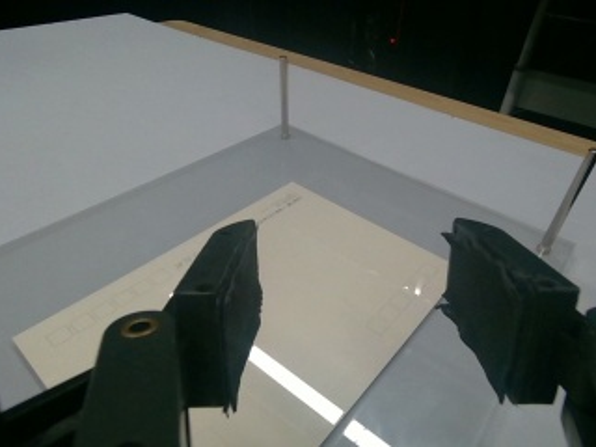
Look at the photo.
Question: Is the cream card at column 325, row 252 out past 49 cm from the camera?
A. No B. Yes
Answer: A.

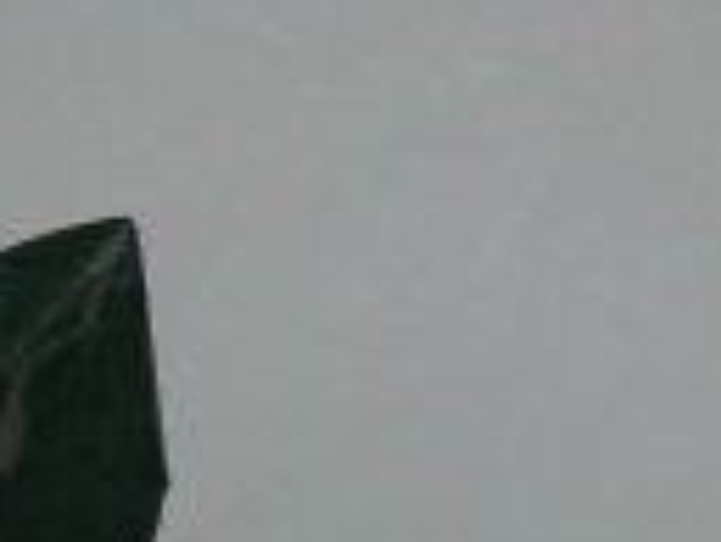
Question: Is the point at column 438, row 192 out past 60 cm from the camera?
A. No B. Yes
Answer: A.

